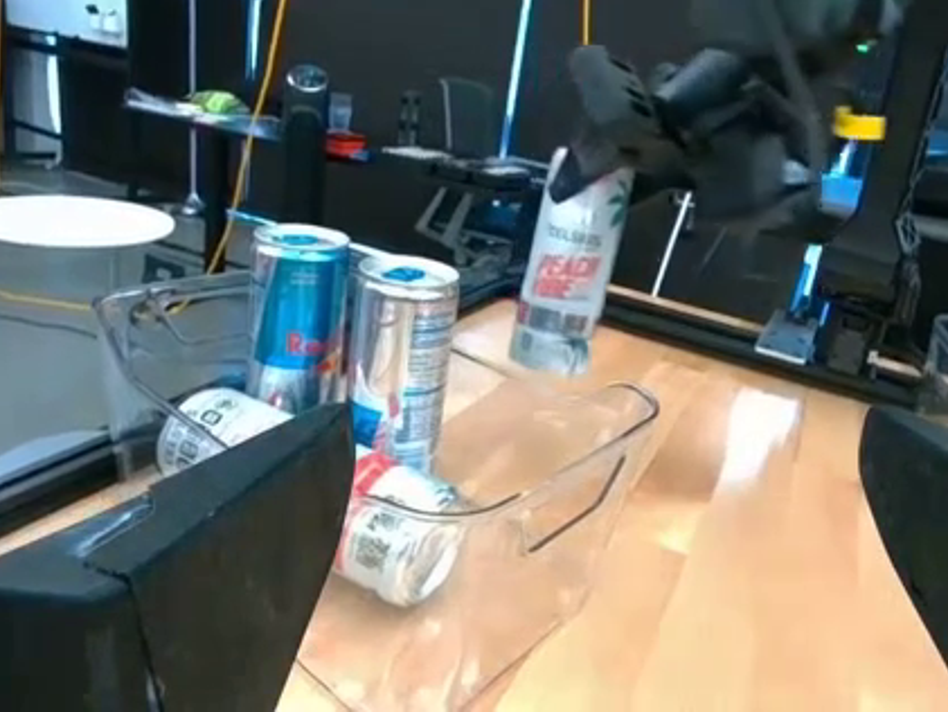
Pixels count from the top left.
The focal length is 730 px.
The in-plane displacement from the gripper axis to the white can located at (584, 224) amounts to 2.9 cm to the right and 5.2 cm down.
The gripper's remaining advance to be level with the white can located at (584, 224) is 37.0 cm.
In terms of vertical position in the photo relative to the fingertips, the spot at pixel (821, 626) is further down.
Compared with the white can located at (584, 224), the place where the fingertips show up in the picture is lower.
